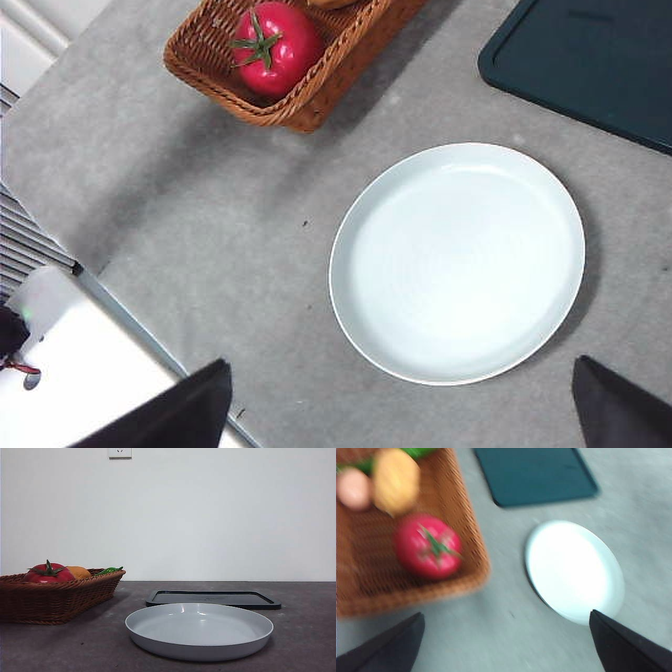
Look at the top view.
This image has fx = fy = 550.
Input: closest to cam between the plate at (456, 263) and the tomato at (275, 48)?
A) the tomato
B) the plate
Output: B
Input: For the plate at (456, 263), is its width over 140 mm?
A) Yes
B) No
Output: A
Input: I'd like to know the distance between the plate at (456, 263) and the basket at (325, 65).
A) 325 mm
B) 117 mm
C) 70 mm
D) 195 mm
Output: D
